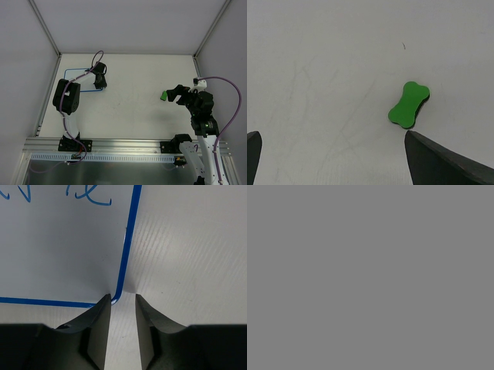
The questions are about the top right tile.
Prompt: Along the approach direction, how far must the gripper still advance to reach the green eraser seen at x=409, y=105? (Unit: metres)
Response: Roughly 0.165m.

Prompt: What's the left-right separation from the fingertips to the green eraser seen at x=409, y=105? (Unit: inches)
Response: 4.5in to the right.

